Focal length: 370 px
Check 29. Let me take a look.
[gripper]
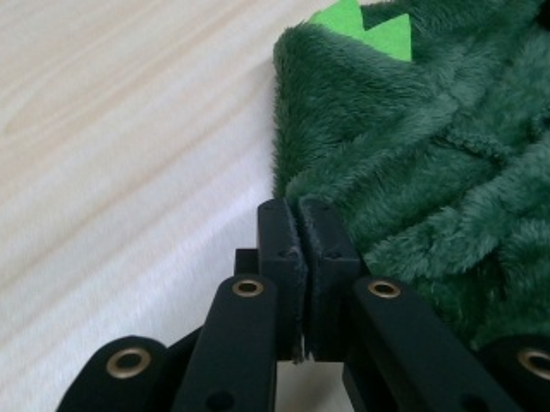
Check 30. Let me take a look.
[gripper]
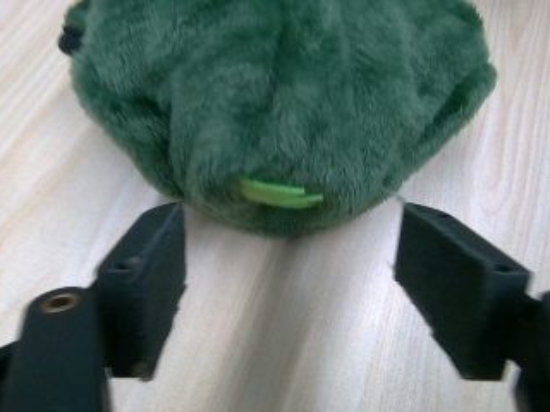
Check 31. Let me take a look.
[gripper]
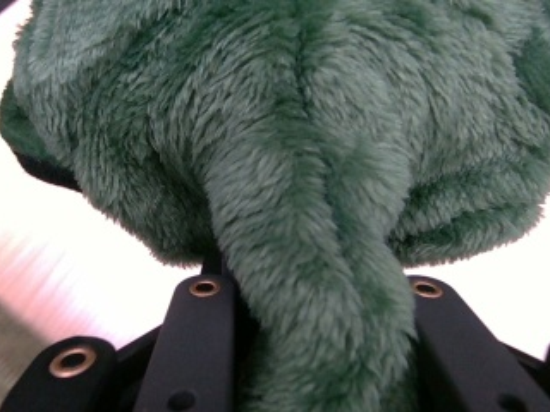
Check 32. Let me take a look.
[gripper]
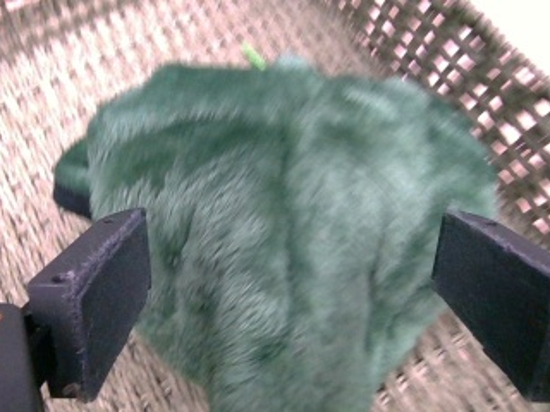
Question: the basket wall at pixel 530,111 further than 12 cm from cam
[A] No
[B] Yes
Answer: B

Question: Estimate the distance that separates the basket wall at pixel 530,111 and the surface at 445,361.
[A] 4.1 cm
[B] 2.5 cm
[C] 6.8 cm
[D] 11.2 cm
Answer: D

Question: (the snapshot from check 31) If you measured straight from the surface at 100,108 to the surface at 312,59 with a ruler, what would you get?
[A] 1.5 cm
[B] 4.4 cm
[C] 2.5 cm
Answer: B

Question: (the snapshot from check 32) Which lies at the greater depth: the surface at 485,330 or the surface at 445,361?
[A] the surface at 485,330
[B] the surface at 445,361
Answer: B

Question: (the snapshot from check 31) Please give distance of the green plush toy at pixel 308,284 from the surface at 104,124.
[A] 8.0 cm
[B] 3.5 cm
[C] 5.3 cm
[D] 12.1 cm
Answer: C

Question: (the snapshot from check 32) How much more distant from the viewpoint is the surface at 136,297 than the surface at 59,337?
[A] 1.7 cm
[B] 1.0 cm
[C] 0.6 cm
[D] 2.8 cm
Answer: D

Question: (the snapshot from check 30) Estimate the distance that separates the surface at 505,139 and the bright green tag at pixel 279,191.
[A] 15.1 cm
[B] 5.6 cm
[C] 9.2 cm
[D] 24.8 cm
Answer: A

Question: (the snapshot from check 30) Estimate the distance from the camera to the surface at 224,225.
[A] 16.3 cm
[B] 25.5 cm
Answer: A

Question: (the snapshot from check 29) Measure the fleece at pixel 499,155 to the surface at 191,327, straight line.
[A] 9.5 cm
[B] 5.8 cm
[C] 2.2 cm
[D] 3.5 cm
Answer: A

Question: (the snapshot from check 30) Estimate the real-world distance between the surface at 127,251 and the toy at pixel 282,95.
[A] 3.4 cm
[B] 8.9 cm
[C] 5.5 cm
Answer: C

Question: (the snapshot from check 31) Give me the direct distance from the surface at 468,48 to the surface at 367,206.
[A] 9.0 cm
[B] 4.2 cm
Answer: B

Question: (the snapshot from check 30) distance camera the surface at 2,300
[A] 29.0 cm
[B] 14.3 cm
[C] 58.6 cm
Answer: B

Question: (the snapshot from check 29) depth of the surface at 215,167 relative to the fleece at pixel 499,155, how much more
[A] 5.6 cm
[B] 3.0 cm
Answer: B

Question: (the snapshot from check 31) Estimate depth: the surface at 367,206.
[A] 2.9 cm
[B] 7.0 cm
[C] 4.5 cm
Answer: B

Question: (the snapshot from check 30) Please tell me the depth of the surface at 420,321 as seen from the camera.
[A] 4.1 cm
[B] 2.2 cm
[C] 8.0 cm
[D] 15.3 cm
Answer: D

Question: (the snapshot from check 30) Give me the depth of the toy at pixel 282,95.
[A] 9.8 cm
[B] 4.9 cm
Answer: A

